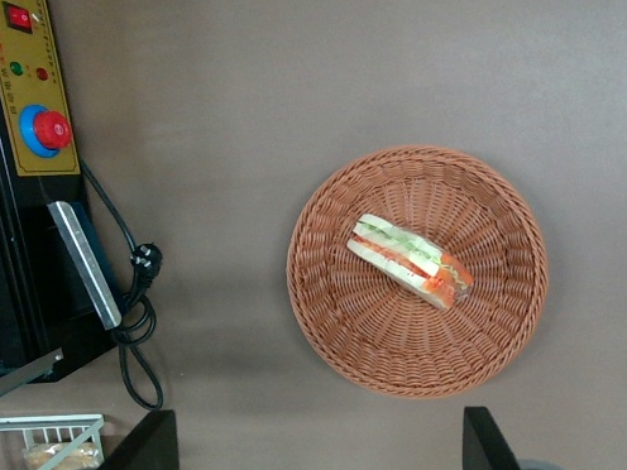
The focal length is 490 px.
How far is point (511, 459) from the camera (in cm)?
11.8
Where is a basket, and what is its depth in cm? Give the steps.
Location: (391, 341)
Edge pixels: (287, 271), (546, 271)
Size in pixels = 546 - 287 = 259 px
True size: about 29.2 cm
Distance from the camera = focal length * true size / size in pixels = 490 * 29.2 / 259 = 55.2 cm
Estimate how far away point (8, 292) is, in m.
0.502
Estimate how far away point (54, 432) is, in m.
0.693
